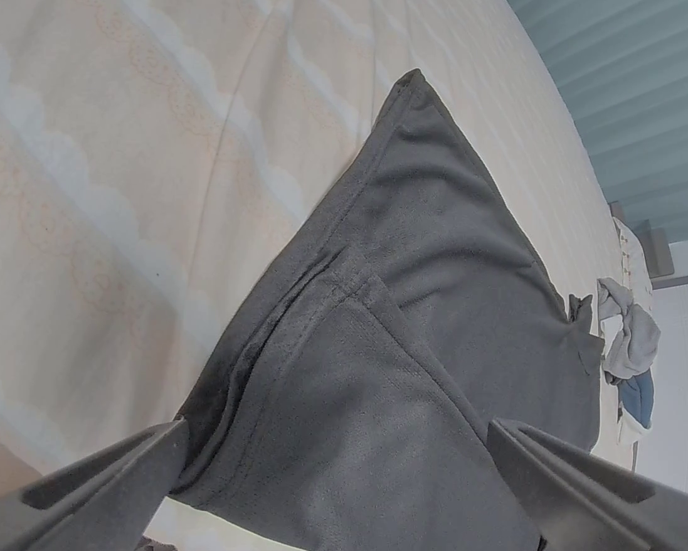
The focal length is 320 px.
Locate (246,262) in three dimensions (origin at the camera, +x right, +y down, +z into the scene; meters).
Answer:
(-0.042, -0.006, 0.136)

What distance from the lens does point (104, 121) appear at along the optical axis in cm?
10.2

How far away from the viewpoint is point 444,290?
208 mm

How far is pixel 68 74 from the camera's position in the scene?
0.301ft

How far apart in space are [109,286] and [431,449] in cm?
18.8

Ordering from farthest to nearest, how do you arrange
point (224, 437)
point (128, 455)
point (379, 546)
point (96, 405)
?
point (379, 546)
point (224, 437)
point (96, 405)
point (128, 455)

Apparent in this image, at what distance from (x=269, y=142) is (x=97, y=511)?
0.512 feet

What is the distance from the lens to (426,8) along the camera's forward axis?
32.4cm

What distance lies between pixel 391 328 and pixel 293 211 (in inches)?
3.12

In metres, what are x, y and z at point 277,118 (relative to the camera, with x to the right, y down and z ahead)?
(-0.034, -0.082, 0.157)

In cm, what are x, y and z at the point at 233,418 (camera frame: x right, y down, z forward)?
(-4.2, 5.6, 11.6)

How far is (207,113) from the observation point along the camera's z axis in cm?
13.3

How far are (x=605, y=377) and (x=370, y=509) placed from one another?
0.76m

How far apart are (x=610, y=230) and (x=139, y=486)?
1514 millimetres

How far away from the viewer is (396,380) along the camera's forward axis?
6.68 inches

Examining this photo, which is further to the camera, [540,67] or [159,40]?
[540,67]

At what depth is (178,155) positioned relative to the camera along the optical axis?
122 mm

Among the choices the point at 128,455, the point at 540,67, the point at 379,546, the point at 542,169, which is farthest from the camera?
the point at 540,67

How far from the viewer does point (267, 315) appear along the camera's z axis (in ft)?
0.44

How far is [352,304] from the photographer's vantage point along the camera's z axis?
160 mm

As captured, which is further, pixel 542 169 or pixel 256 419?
pixel 542 169

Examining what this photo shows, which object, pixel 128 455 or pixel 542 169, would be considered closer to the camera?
pixel 128 455

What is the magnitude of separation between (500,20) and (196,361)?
93.5 centimetres
